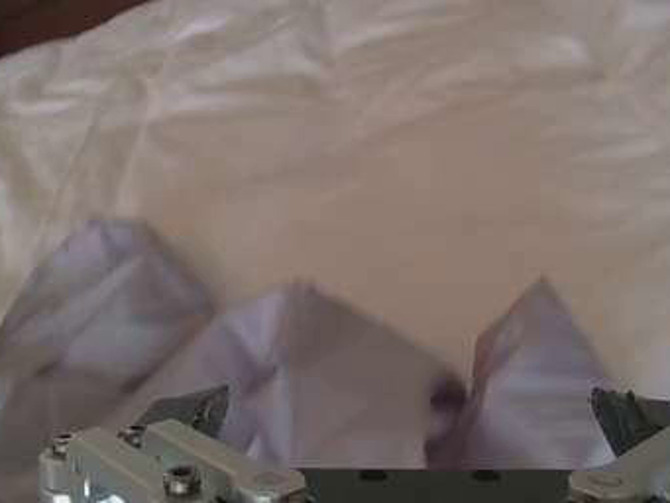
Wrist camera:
how far away is the spot at pixel <507, 207> from the camera in this shot
Use mm.
Answer: about 600 mm
Give me the range from the camera to the spot at pixel <539, 228>. Use mm.
Answer: about 566 mm
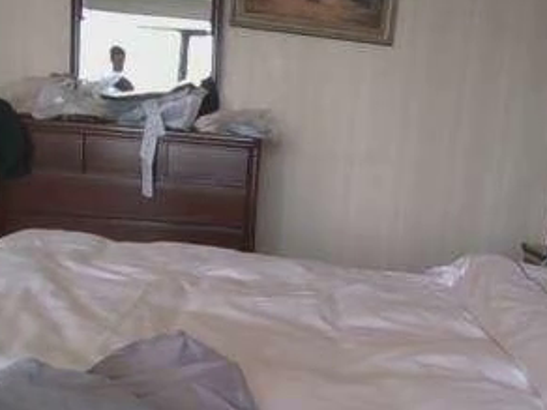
how far away is the spot at pixel <527, 251> from the camera in this shot
Use mm.
Answer: about 2643 mm
Give me the range from the camera to the spot at pixel <390, 92>. Use mm.
Answer: about 3821 mm
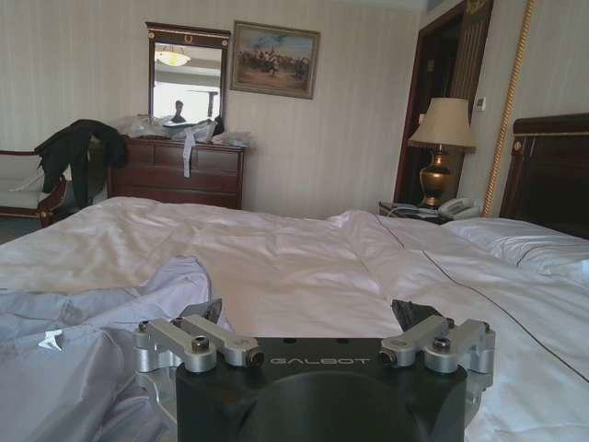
how far away is the spot at pixel <55, 80> from the camera in this shot
Use mm.
Answer: about 3331 mm
Give me the range from the camera to the spot at pixel <282, 102>. Use mm.
Answer: about 3547 mm
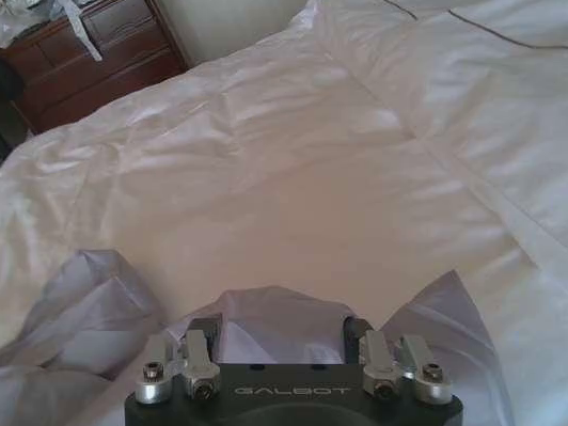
how far away is the spot at pixel <538, 355> from the camera in this shot
Use mm.
Answer: about 313 mm
Give me the range from the camera to the spot at pixel <376, 98>. Use mm.
Answer: about 720 mm
